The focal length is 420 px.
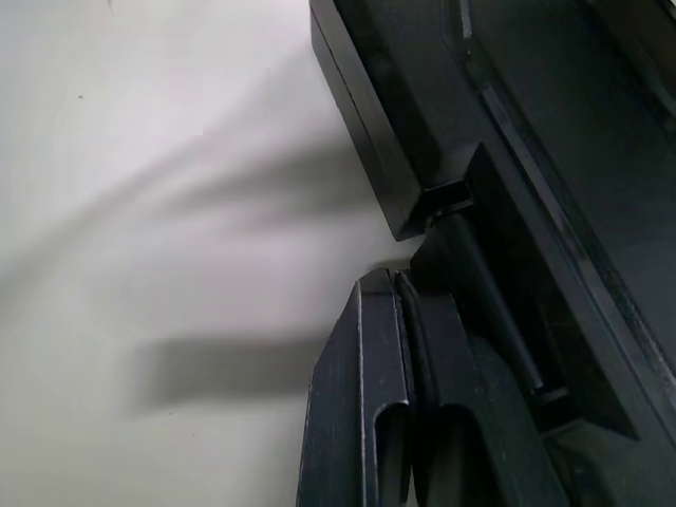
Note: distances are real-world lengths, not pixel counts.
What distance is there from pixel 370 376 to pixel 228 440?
4.6 cm

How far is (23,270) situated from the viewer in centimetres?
10.0

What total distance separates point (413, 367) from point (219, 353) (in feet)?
0.161

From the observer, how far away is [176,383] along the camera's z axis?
0.307 feet

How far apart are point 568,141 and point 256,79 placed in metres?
0.086

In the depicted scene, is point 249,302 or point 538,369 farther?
point 249,302

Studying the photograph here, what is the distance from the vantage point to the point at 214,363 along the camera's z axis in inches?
3.74

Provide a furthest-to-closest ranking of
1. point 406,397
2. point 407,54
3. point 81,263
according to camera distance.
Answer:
point 81,263
point 407,54
point 406,397

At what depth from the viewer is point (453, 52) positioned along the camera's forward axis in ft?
0.258

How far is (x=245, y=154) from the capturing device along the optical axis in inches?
4.46

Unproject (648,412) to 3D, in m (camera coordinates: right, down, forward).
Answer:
(0.046, 0.023, 0.060)

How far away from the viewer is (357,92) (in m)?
0.092

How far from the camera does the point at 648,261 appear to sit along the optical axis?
0.066 metres

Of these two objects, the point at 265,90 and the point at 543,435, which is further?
the point at 265,90

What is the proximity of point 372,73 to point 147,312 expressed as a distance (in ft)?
0.241

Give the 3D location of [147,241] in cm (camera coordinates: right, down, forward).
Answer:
(-4.7, -0.3, 10.4)

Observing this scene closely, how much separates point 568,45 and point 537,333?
0.177ft

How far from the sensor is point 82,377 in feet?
0.308

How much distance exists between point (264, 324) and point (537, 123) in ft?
0.230

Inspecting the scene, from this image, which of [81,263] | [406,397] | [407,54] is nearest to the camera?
[406,397]

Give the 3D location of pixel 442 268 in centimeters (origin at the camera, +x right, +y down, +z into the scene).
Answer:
(2.2, 0.3, 8.3)

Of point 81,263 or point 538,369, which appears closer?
point 538,369

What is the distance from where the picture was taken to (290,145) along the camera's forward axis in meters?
0.115
